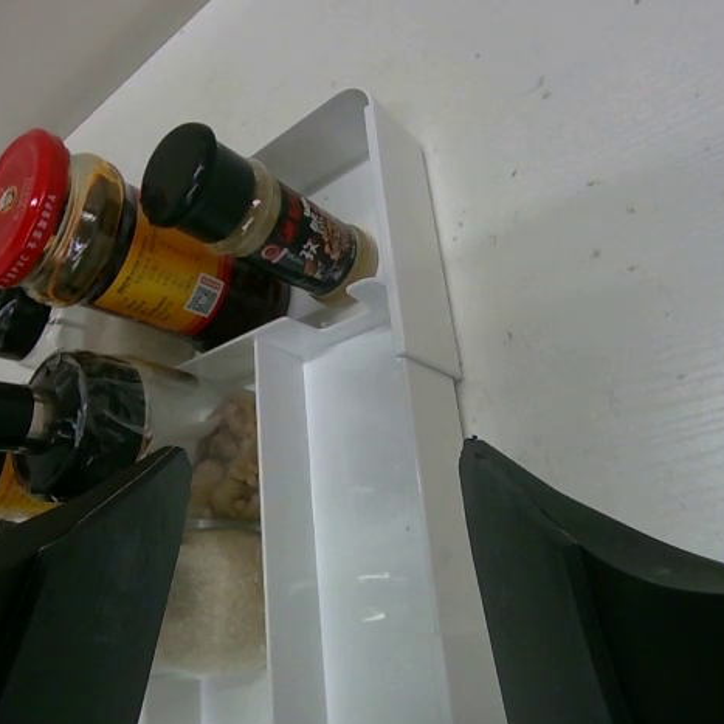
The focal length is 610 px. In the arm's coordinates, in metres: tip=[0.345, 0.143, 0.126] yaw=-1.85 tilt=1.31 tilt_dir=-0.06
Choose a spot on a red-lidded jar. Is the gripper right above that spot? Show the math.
Red-lidded jar: pixel (64, 233)
Spot straight below the gripper: (512, 505)
Gap right in the picture ~ -0.110 m
Gap up in the picture ~ 0.100 m
Picture right, in the arm's axes = (cos(yaw), sin(yaw)) = (cos(-1.85), sin(-1.85)) = (-0.276, -0.961)
Picture up, in the arm's axes = (-sin(yaw), cos(yaw)) = (0.961, -0.276)
Move = gap right * picture right + gap up * picture up = -0.110 * (-0.276, -0.961) + 0.100 * (0.961, -0.276) = (0.126, 0.078) m
Target = tip + move = (0.345, 0.143) + (0.126, 0.078) = (0.471, 0.221) m
Length of the move = sqrt(0.126**2 + 0.078**2) = 0.148 m
Lined up (within 0.02 m)? 0.148 >= 0.02, so no
